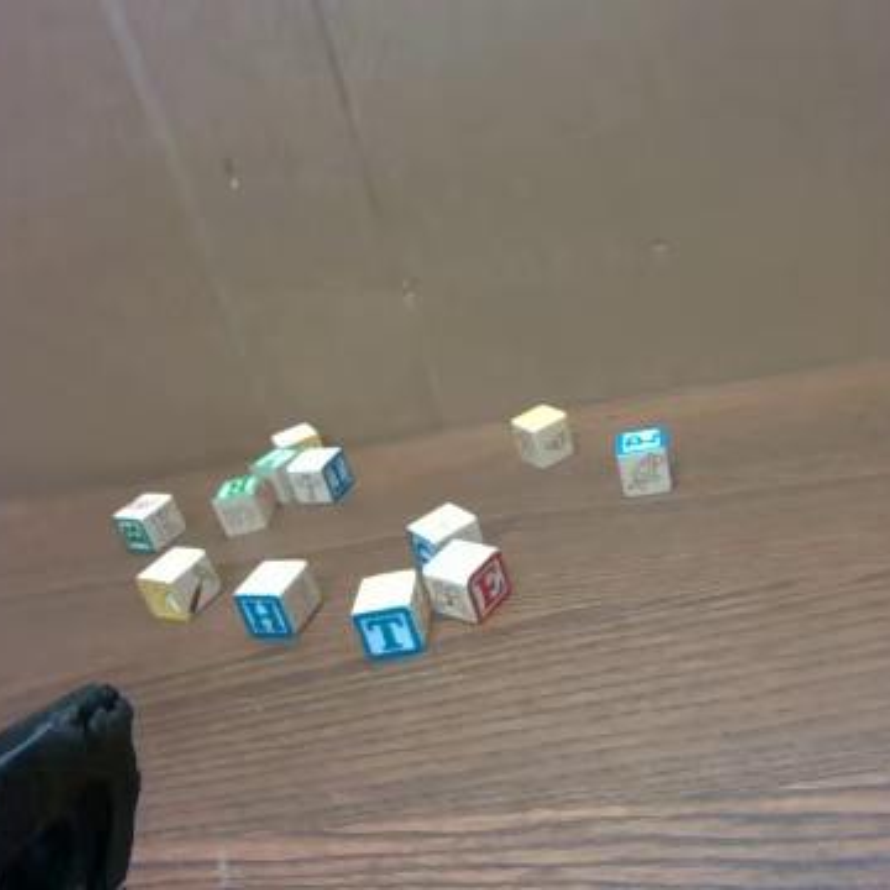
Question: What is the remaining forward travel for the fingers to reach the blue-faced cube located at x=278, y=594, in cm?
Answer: 28.1

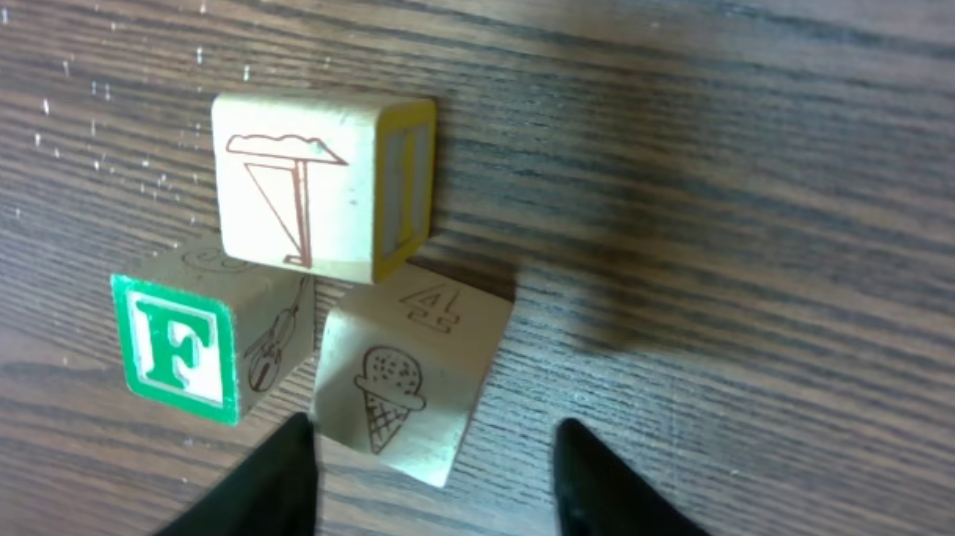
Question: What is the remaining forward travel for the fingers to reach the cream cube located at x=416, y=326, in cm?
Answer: 0.7

